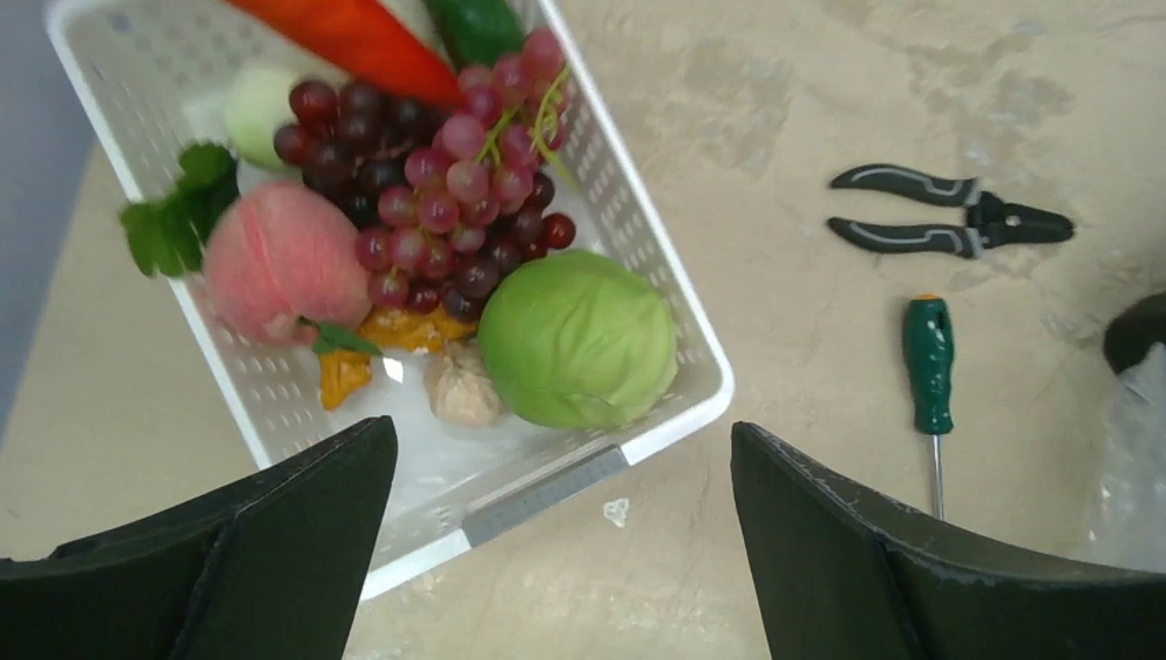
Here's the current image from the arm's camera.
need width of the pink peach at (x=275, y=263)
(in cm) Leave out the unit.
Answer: 6.2
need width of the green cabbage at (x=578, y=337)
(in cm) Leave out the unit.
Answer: 9.2
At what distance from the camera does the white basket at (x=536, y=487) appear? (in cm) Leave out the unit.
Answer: 27.2
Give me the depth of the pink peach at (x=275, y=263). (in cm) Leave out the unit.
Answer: 25.0
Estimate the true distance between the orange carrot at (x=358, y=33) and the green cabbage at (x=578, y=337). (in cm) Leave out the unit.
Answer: 16.4
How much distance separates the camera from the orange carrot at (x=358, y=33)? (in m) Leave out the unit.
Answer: 0.257
